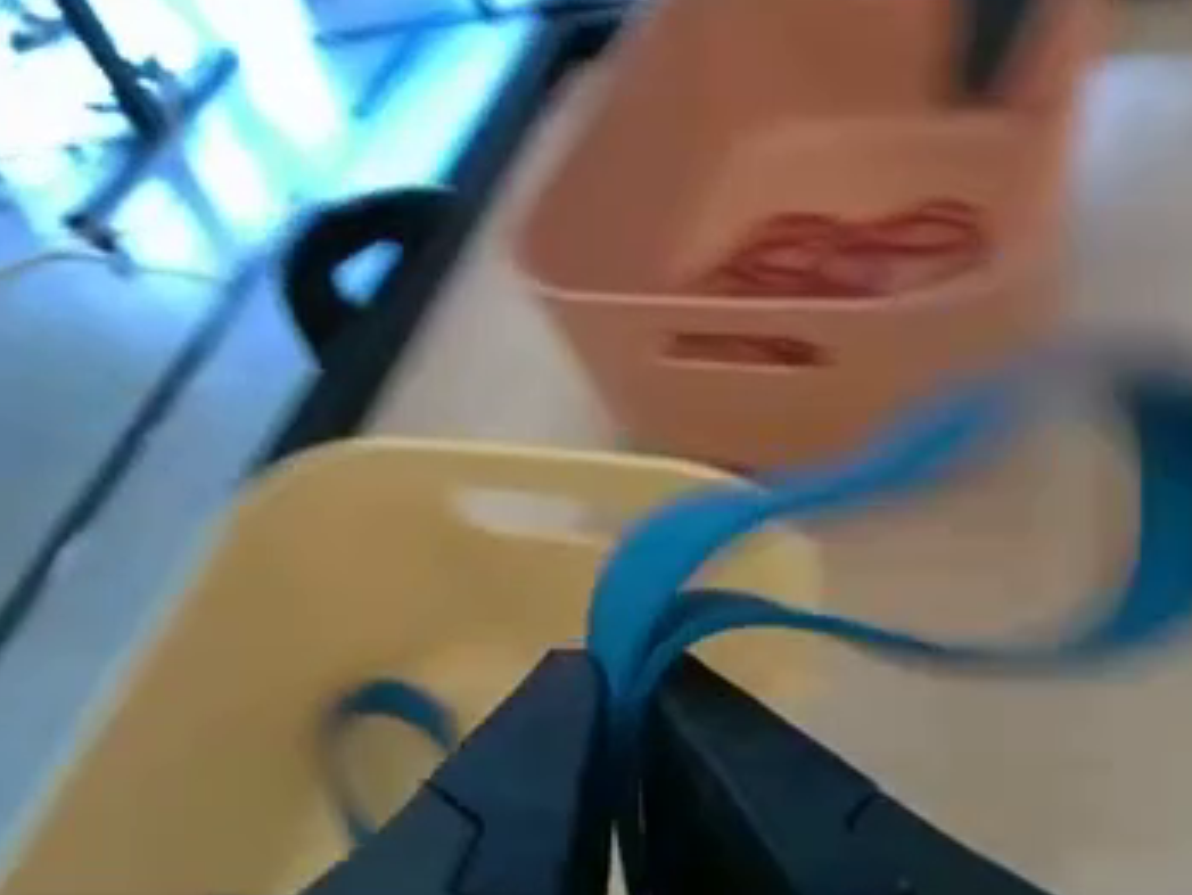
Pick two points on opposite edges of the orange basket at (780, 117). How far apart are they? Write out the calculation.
Actual size ≈ 14.4 cm
Edges: (588, 124), (1062, 209)
Size in pixels = √((1062 − 588)² + (209 − 124)²) = 482 px
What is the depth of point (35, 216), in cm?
278.6
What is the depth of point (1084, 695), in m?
0.257
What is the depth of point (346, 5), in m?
3.063
